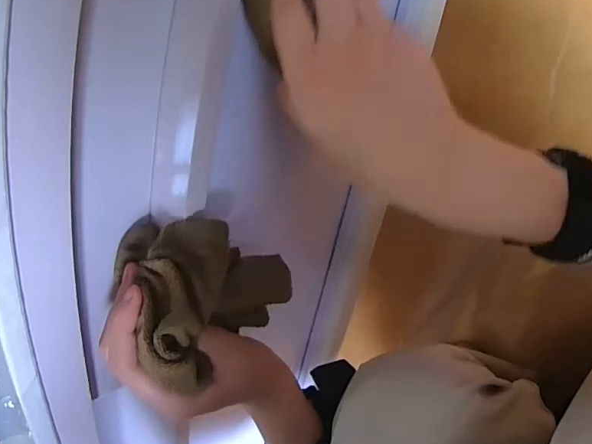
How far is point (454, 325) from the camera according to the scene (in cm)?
58.7

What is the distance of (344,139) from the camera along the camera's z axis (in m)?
0.220

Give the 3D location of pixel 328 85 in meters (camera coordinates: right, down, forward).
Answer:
(0.014, -0.063, 0.212)

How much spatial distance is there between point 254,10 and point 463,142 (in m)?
0.120

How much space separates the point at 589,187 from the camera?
219mm

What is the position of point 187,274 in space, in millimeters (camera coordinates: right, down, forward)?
(-54, 27, 233)

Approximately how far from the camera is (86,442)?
0.910ft

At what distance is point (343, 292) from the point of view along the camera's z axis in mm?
463

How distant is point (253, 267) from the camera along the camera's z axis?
266mm

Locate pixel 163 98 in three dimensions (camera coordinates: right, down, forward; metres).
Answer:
(-0.070, -0.064, 0.236)

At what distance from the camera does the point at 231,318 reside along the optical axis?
10.12 inches

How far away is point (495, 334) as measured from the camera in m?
0.551

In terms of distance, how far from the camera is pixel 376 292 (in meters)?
0.667
